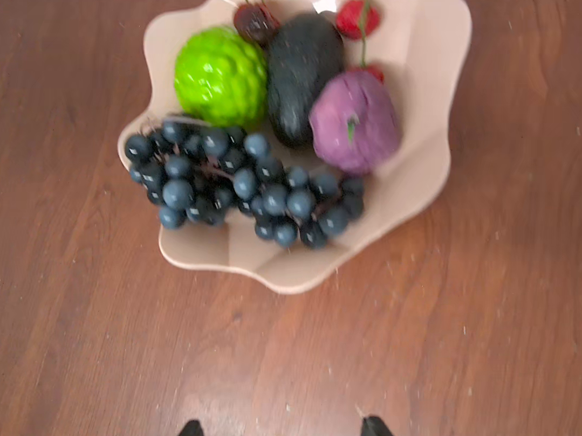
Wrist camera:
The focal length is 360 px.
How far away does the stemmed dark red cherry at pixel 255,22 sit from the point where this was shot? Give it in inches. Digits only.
10.3
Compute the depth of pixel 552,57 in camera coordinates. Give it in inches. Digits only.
10.3
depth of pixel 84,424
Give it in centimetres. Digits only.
33.3
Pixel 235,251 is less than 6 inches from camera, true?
no
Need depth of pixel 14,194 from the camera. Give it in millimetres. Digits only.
428
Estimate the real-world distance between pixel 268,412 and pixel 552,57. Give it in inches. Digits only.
12.5
